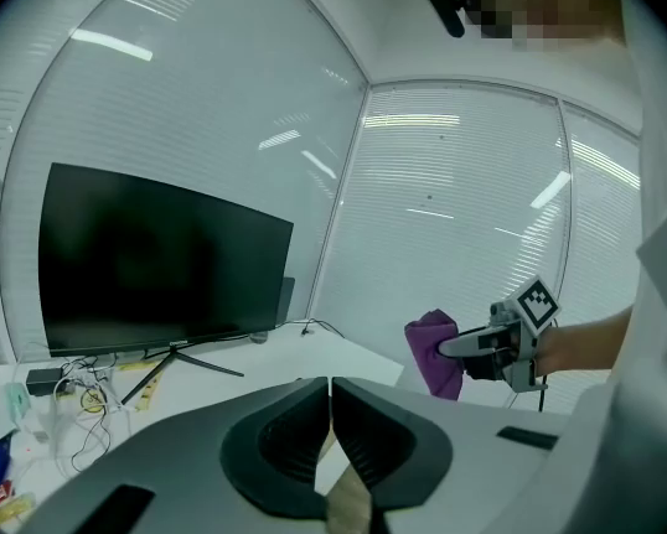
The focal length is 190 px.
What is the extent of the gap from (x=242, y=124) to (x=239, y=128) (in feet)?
0.057

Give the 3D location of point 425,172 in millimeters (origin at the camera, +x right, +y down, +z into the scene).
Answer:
(458, -478, 845)

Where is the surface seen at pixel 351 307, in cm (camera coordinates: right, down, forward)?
(9.7, 22.0, 98.7)

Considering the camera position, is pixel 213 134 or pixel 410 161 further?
pixel 410 161

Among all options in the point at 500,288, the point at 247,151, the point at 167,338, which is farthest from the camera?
the point at 500,288

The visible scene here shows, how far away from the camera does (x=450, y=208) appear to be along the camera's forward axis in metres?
0.776

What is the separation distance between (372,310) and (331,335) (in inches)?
9.92

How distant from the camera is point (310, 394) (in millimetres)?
78

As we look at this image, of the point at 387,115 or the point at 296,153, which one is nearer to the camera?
the point at 296,153

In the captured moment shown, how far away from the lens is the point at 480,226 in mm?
703

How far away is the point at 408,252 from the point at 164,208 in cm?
90.1

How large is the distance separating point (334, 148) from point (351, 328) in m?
0.994

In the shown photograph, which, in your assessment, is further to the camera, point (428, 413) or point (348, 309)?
point (348, 309)

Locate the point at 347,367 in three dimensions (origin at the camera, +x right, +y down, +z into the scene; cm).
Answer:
(5.8, 39.5, 67.3)

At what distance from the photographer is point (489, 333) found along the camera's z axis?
20.5 cm

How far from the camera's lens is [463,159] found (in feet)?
2.469

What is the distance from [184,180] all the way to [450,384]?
0.774m

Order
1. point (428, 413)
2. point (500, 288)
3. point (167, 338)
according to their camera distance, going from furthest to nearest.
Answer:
1. point (500, 288)
2. point (167, 338)
3. point (428, 413)

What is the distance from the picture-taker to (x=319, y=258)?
1.077 meters

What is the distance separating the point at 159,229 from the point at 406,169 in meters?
1.038

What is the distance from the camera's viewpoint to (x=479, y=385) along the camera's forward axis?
613 mm

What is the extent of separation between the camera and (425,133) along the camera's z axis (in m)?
0.853

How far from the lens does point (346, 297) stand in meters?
1.011
